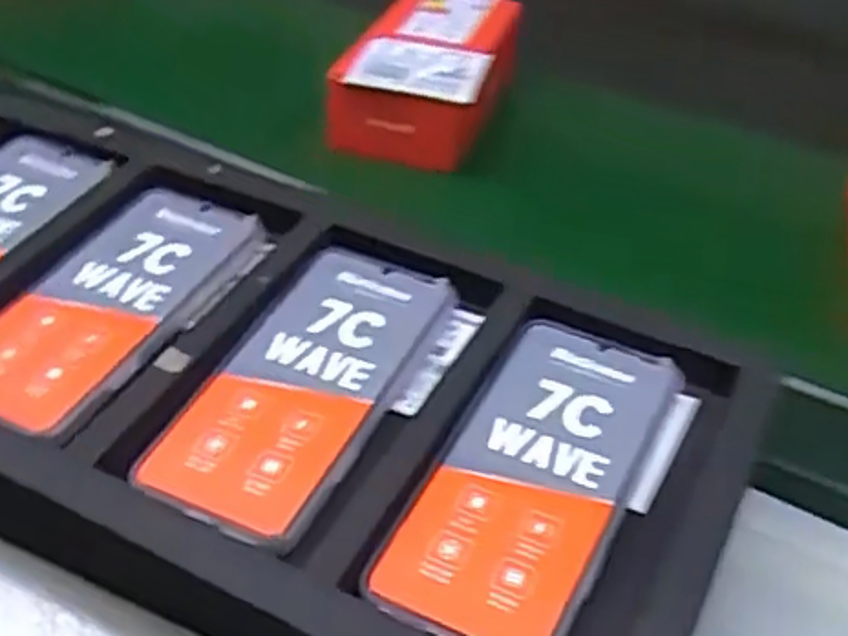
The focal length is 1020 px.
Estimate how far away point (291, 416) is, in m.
0.45
